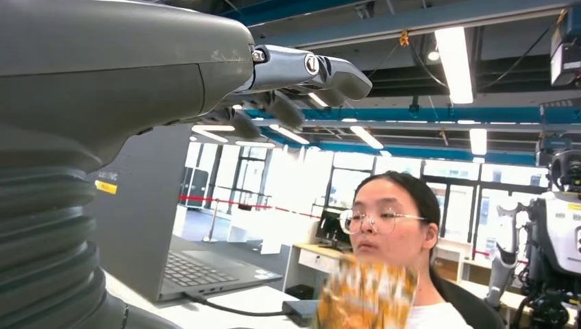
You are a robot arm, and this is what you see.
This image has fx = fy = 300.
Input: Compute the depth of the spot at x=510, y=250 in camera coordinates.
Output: Estimated at 1.63 meters.
